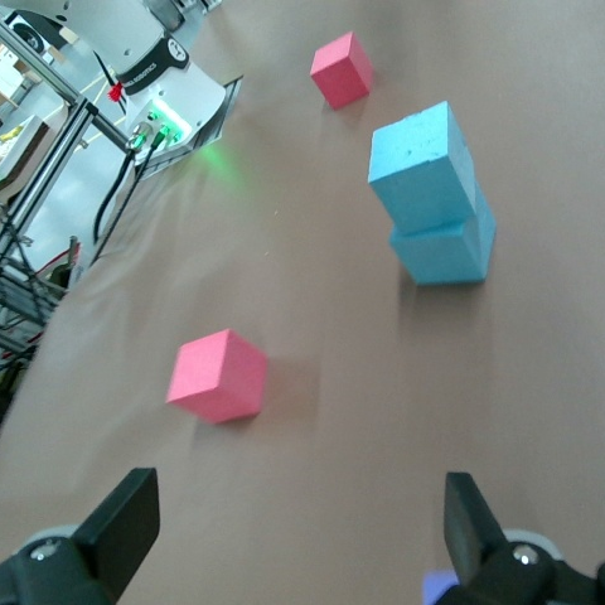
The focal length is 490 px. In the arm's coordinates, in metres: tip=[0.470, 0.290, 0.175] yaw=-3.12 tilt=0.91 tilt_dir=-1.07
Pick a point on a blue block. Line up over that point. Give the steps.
Blue block: at (420, 163)
Spot straight below the gripper: (477, 562)
Gap right in the image: about 0.045 m (as if seen from straight overhead; perspective puts the point's pixel left of the landing spot)
Gap up in the image: about 0.208 m
Image right, in the arm's axes = (cos(yaw), sin(yaw)) = (cos(-3.12), sin(-3.12)) = (-1.000, -0.022)
Image up, in the arm's axes = (-sin(yaw), cos(yaw)) = (0.022, -1.000)
Move = gap right * image right + gap up * image up = 0.045 * (-1.000, -0.022) + 0.208 * (0.022, -1.000) = (-0.040, -0.209) m
New position = tip + move = (0.470, 0.290) + (-0.040, -0.209) = (0.430, 0.081) m
Length of the move = sqrt((-0.040)^2 + (-0.209)^2) = 0.213 m
Lined up already (within 0.02 m)? 0.213 >= 0.02, so no
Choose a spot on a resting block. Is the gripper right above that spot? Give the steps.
Resting block: at (218, 372)
Spot straight below the gripper: (477, 562)
Gap right in the image: about -0.173 m
Gap up in the image: about 0.153 m
Image right, in the arm's axes = (cos(yaw), sin(yaw)) = (cos(-3.12), sin(-3.12)) = (-1.000, -0.022)
Image up, in the arm's axes = (-sin(yaw), cos(yaw)) = (0.022, -1.000)
Move = gap right * image right + gap up * image up = -0.173 * (-1.000, -0.022) + 0.153 * (0.022, -1.000) = (0.176, -0.149) m
New position = tip + move = (0.470, 0.290) + (0.176, -0.149) = (0.646, 0.141) m
Length of the move = sqrt(0.176^2 + (-0.149)^2) = 0.231 m
Lined up (within 0.02 m)? 0.231 >= 0.02, so no
